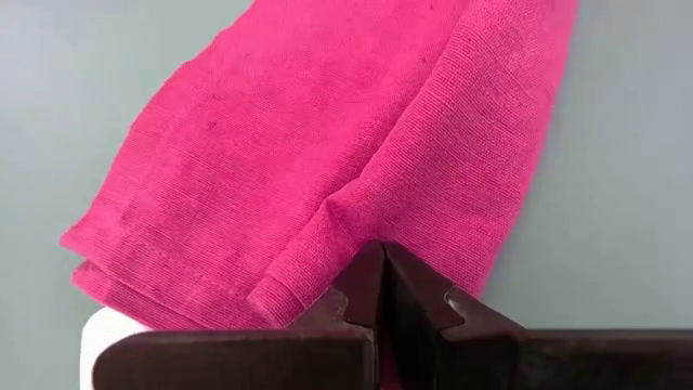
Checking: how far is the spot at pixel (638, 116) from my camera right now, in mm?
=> 128
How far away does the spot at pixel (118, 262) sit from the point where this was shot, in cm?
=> 10.8
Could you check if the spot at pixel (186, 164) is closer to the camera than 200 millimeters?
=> yes
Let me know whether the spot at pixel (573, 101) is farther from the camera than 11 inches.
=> no
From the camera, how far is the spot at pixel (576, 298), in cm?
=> 11.6
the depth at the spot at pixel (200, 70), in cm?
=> 13.2
